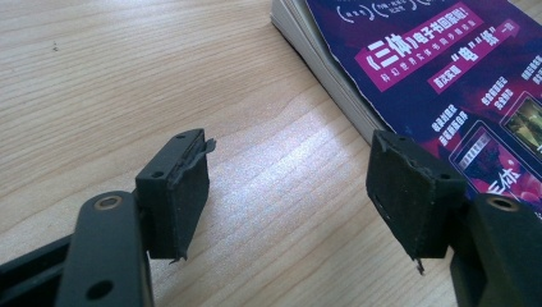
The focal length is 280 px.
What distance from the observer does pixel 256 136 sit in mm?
132

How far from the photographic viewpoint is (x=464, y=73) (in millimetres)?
164

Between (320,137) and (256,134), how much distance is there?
0.032m

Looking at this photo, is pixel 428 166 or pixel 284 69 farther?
pixel 284 69

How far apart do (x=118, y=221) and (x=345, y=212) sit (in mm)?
90

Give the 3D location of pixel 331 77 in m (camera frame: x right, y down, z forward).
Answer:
(0.031, -0.039, 0.144)

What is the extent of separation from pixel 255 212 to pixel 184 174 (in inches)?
1.86

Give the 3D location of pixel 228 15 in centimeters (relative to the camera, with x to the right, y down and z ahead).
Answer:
(-2.6, -8.4, 16.8)

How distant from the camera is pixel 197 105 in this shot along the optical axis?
5.33 inches

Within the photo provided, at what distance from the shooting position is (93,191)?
11.0cm

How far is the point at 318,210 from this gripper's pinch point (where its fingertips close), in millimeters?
36

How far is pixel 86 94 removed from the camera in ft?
0.423

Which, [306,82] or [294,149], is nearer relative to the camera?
[294,149]

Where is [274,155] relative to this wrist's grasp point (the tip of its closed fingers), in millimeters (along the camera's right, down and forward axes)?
(-3, 5, 22)

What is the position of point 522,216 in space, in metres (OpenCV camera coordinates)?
(0.056, 0.014, 0.061)

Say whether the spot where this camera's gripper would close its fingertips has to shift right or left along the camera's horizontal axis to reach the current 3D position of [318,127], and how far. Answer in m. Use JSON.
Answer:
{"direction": "right", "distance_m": 0.020}

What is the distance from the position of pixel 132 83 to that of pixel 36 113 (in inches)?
1.63

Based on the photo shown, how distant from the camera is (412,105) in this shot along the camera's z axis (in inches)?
5.48

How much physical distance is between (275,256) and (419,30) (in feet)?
0.547

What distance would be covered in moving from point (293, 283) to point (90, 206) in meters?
0.075

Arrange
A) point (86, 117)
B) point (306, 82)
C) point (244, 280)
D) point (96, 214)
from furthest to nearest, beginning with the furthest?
1. point (306, 82)
2. point (86, 117)
3. point (244, 280)
4. point (96, 214)

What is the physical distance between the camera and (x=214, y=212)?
0.371 feet

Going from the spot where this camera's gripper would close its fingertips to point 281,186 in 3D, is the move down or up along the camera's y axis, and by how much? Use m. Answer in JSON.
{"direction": "down", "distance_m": 0.019}

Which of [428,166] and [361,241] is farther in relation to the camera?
[361,241]

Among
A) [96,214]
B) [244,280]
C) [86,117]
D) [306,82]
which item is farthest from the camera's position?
[306,82]

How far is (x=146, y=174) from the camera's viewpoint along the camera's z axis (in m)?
0.069

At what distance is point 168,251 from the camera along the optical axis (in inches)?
2.87
